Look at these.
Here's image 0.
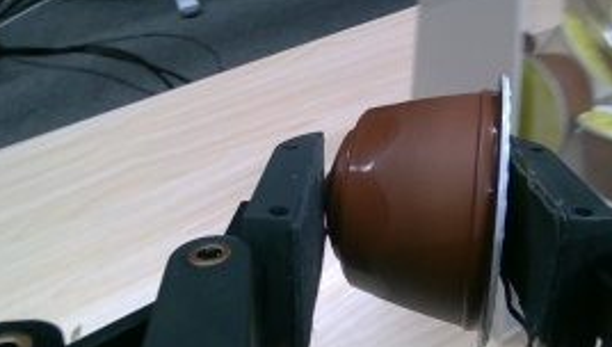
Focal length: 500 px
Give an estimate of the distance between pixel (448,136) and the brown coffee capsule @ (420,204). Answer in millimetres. Going straight from pixel (448,136) to the brown coffee capsule @ (420,204) covers 14 millimetres.
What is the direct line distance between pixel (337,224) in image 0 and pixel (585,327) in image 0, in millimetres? Taking depth into account, pixel (337,224) in image 0 and pixel (585,327) in image 0 are 46 millimetres apart.
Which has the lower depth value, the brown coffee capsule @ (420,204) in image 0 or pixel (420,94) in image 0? Looking at the brown coffee capsule @ (420,204) in image 0 and pixel (420,94) in image 0, what sits nearer the lens is the brown coffee capsule @ (420,204) in image 0.
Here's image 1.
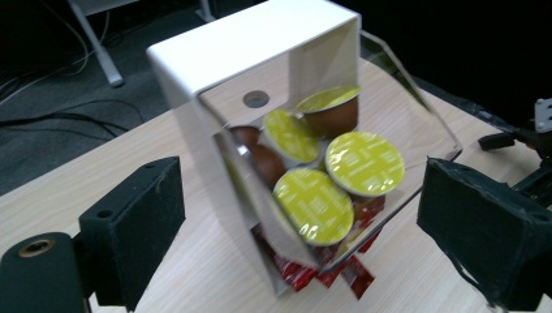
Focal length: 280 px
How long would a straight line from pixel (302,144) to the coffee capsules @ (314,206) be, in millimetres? The real-world distance between pixel (302,144) and the coffee capsules @ (314,206) is approximately 65 millimetres.
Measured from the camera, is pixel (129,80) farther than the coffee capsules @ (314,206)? Yes
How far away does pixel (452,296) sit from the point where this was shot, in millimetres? Pixel (452,296) is at a depth of 315 millimetres.
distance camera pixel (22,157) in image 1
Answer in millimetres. The camera sees pixel (22,157) in image 1 at a depth of 1323 millimetres.
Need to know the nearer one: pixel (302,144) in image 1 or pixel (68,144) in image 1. Between pixel (302,144) in image 1 and pixel (68,144) in image 1, the lens is nearest to pixel (302,144) in image 1.
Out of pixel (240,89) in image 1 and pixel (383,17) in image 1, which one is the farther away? As for pixel (240,89) in image 1 and pixel (383,17) in image 1, the farther away is pixel (383,17) in image 1.
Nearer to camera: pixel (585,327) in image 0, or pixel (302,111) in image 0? Looking at pixel (585,327) in image 0 and pixel (302,111) in image 0, what sits nearer the lens is pixel (585,327) in image 0.
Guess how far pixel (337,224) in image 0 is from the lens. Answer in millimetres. The depth of pixel (337,224) in image 0 is 96 millimetres.
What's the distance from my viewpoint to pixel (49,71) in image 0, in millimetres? Pixel (49,71) in image 0 has a depth from the camera of 1645 millimetres.
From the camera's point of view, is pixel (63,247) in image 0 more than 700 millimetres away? No
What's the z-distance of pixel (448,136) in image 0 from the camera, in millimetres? Seen from the camera, pixel (448,136) in image 0 lies at a depth of 90 millimetres.
